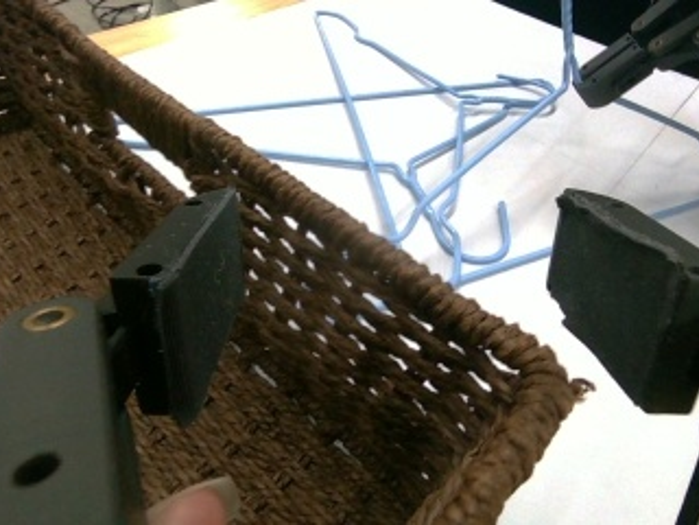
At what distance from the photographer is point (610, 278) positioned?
0.09 m

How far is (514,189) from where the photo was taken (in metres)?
0.34

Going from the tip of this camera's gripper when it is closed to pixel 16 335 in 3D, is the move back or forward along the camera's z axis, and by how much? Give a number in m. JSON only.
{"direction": "back", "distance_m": 0.038}

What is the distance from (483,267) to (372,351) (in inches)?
6.13

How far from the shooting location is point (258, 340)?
0.22 meters

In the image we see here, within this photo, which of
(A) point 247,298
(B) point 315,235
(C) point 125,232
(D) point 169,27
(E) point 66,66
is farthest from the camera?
(D) point 169,27

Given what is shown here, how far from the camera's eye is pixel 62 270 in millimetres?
258

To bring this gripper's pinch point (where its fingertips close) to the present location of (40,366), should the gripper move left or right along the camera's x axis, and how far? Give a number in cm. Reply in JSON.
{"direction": "left", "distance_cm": 5.0}

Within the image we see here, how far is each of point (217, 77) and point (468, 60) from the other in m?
0.25

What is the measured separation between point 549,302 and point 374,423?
0.493ft

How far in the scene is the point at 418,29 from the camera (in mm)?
515

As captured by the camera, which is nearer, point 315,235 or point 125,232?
point 315,235

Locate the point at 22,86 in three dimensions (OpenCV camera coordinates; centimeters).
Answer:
(-19.8, -10.7, 29.4)

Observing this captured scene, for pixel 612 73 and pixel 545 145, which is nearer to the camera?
pixel 612 73

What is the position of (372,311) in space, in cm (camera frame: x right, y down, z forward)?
(0.7, 1.5, 14.4)

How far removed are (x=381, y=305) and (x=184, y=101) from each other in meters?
0.31

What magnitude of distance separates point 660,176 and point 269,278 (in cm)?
34.7

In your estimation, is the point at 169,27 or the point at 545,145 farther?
the point at 169,27

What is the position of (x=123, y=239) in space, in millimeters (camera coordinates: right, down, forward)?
(-129, -13, 276)

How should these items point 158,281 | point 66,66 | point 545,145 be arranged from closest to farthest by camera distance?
point 158,281
point 66,66
point 545,145

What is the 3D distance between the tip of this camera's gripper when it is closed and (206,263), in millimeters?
40

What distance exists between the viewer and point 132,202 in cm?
24.3

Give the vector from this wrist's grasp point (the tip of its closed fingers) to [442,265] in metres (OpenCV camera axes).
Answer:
(0.048, 0.007, 0.180)

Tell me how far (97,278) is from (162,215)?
0.06m

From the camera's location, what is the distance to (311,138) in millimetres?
364

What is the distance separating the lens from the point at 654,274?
78mm

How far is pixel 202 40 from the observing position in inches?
17.91
